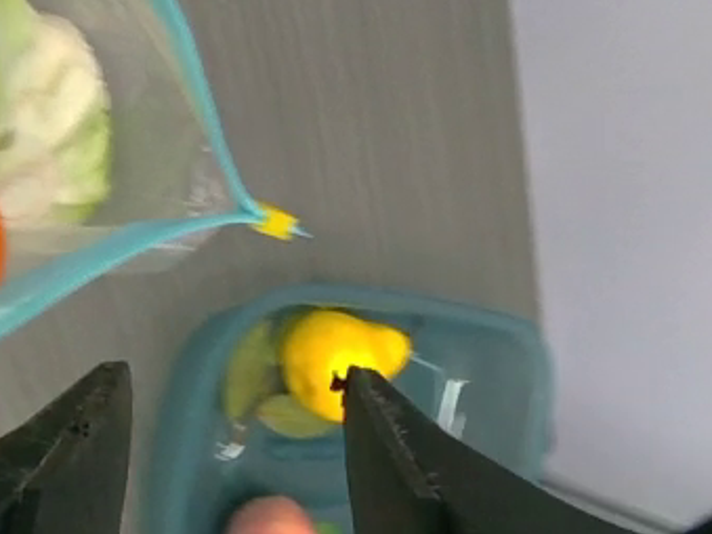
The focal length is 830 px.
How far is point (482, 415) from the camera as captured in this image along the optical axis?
0.728 meters

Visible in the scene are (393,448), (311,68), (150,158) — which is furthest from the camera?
(311,68)

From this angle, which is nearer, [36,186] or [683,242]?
[36,186]

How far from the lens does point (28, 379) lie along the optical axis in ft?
1.481

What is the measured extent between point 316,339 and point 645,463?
404mm

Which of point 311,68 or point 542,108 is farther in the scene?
point 542,108

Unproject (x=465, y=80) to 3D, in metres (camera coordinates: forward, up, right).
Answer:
(0.678, 0.149, 0.085)

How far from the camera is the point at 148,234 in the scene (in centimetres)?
22.6

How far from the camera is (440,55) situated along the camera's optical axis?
65.3 cm

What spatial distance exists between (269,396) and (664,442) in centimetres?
39.1

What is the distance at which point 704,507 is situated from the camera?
2.506 ft

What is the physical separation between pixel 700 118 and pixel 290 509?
1.333 feet

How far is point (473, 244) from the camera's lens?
0.721 meters

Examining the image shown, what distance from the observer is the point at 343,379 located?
0.555 m

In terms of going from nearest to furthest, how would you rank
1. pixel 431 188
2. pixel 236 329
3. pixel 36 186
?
pixel 36 186
pixel 236 329
pixel 431 188

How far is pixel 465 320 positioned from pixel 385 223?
97 mm

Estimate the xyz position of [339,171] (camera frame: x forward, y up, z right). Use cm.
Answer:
(59.7, 6.8, -1.3)

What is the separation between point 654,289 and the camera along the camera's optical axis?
716 millimetres

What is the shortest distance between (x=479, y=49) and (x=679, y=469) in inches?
16.17

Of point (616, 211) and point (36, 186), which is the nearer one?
point (36, 186)

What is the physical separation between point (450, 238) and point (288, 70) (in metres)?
0.218

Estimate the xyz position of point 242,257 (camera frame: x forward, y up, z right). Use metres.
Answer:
(0.547, 0.006, -0.077)

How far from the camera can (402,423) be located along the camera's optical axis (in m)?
0.113
